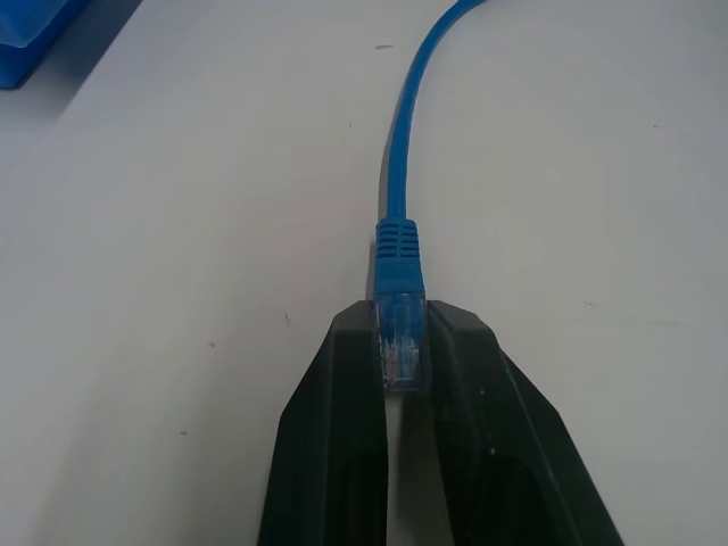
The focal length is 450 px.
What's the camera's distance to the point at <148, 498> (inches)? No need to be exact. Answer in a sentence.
The point at <148, 498> appears at a camera distance of 3 inches.
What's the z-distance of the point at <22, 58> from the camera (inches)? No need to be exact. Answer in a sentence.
Relative to the camera, the point at <22, 58> sits at a depth of 6 inches.
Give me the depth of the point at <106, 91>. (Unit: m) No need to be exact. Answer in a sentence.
From where the picture was taken, the point at <106, 91> is about 0.15 meters away.
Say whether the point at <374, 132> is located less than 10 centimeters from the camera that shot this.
No.
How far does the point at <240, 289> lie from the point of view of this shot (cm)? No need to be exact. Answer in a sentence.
The point at <240, 289> has a depth from the camera of 11 centimeters.
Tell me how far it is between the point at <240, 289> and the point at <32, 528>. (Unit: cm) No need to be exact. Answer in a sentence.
From the point at <240, 289> to the point at <32, 528> it is 6 centimeters.
